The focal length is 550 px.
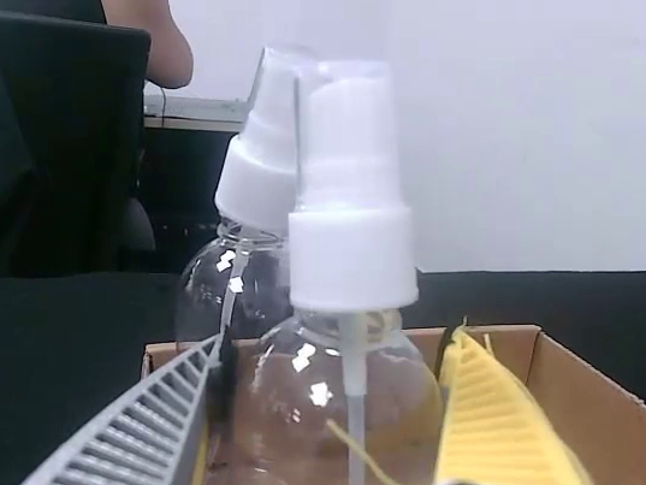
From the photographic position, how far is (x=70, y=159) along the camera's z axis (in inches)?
20.79

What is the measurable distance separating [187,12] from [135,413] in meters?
1.52

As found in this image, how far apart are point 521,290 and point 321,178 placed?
1.064 ft

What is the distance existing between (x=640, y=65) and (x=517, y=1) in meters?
0.26

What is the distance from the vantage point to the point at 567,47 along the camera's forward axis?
837 millimetres

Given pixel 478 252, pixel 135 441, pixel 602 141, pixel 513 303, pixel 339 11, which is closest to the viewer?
pixel 135 441

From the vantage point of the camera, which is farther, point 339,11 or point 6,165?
point 339,11

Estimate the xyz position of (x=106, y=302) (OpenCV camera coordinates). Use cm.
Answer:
(-13.6, 3.8, 33.7)

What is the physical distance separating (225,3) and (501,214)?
0.94 m

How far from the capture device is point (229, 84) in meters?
1.51

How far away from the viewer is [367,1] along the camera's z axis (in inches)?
49.39

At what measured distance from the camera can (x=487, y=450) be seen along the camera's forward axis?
0.09 m

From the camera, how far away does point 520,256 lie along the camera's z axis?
933 millimetres

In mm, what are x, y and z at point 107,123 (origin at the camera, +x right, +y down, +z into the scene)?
(-212, -117, 528)

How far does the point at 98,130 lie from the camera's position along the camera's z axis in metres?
0.53

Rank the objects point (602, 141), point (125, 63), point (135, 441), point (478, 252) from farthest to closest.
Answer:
point (478, 252)
point (602, 141)
point (125, 63)
point (135, 441)

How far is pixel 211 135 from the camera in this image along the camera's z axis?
1.28 meters

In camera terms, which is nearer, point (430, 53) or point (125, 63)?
point (125, 63)

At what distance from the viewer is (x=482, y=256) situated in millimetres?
1007

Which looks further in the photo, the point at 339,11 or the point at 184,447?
the point at 339,11

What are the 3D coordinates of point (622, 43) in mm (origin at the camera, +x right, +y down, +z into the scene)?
(400, -266, 762)

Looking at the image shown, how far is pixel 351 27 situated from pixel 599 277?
1.05 m

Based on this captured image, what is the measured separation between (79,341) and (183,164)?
3.451ft
